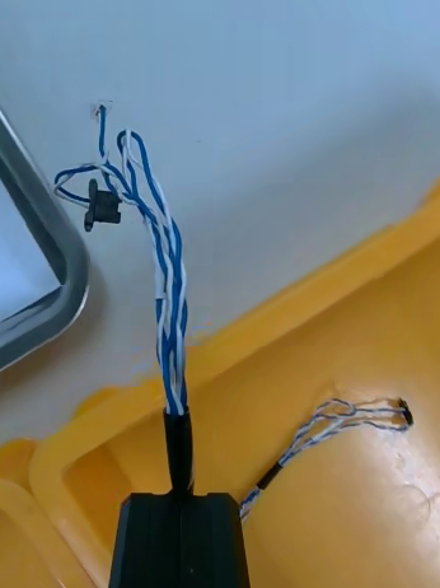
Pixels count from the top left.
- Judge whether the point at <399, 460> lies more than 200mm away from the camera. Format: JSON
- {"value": true}
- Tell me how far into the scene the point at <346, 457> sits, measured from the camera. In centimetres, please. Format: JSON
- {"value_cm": 31.8}
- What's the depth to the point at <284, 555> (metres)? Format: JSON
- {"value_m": 0.322}
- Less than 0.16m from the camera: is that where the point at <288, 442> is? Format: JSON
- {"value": false}
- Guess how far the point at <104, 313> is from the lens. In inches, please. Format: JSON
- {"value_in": 11.6}
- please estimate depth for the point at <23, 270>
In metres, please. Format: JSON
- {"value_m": 0.282}
